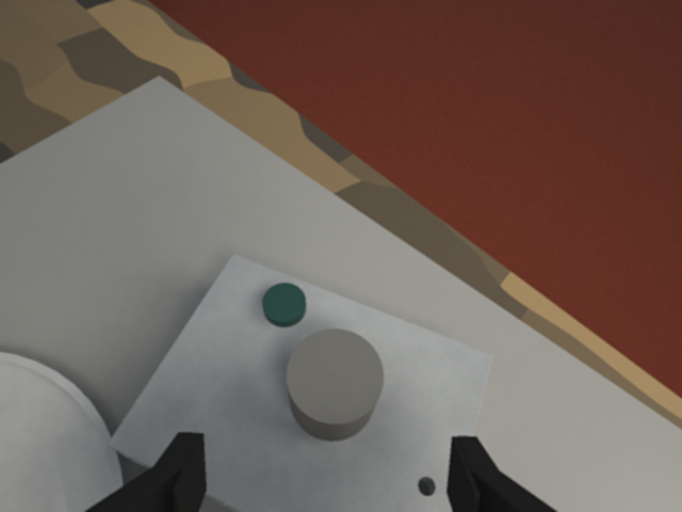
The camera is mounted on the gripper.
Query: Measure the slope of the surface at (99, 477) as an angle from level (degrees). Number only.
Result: 27
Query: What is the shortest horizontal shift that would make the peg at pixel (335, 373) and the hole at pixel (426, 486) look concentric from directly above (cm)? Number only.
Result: 5.9
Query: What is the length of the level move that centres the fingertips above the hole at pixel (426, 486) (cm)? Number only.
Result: 4.6
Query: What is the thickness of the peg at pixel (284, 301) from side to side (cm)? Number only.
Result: 2.3
